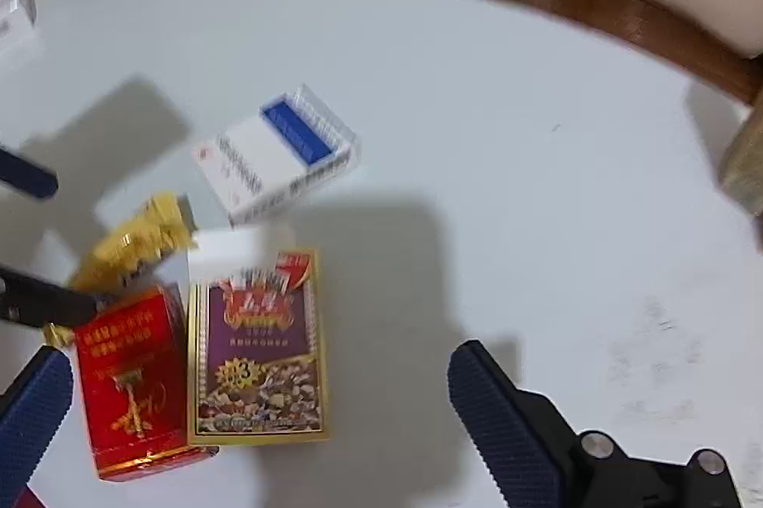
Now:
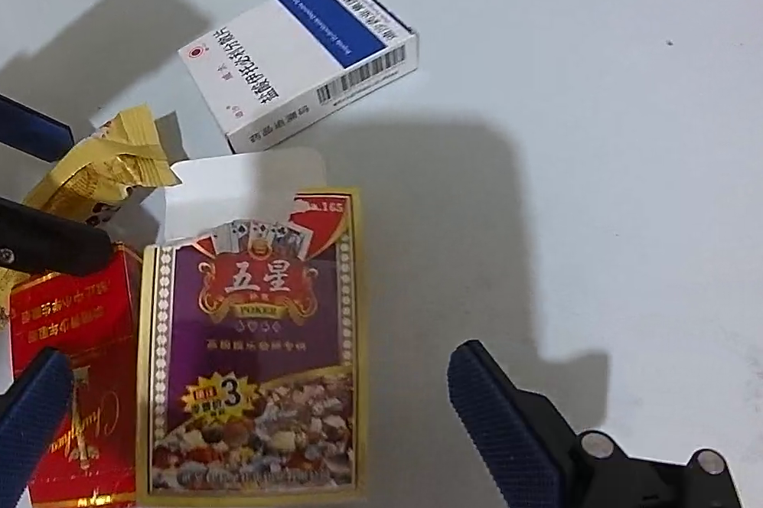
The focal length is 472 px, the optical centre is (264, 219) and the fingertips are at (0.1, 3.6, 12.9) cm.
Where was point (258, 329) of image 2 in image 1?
[259, 333]
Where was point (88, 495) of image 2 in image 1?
[143, 455]
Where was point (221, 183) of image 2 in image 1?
[225, 247]
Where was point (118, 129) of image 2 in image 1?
[153, 209]
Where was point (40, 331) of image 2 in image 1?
[101, 349]
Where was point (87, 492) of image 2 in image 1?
[142, 453]
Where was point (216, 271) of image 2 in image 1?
[233, 299]
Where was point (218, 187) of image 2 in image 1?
[223, 249]
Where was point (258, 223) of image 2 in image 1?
[257, 270]
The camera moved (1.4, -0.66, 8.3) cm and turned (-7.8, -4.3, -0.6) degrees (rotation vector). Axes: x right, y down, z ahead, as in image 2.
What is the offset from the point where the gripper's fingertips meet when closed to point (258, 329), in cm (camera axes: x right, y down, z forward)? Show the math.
Same point in image 1: (259, 333)
Lens distortion: small
Corrected for the turn = (259, 333) rotated by (7.8, 4.3, 0.6) degrees = (293, 267)
Shift in y = 267 - 329 = -62 px
Pixels from centre = 267 - 219 = 48 px
Depth = (focal length * move down - pixels from centre * move ahead) / shift = (472 * (-0.66) - 48 * 8.3) / (-62) = (-311.52 - 398.4) / (-62) = -709.92 / (-62) = 11.5 cm
Right of the camera = (x - centre x) * depth / focal length = (258 - 264) * 11.5 / 472 = -0.1 cm
Down from the camera = (y - centre y) * depth / focal length = (329 - 219) * 11.5 / 472 = 2.7 cm
From the fingertips = (right, down, depth) - fingertips = (-0.1, 2.7, 11.5) - (0.1, 3.6, 12.9) = (-0.2, -0.9, -1.4) cm
Would the fingertips close on that exact spot? maybe
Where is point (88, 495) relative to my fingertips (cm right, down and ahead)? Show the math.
Same point in image 1: (143, 455)
Lens distortion: too large to triangulate
Depth by eye ≈ 12.0 cm
Right of the camera ≈ -5.5 cm
Down from the camera ≈ 8.5 cm
From the fingertips = (right, down, depth) - fingertips = (-5.5, 8.5, 12.0) - (0.1, 3.6, 12.9) = (-5.6, 4.9, -0.9) cm
Would the fingertips close on that exact spot? no
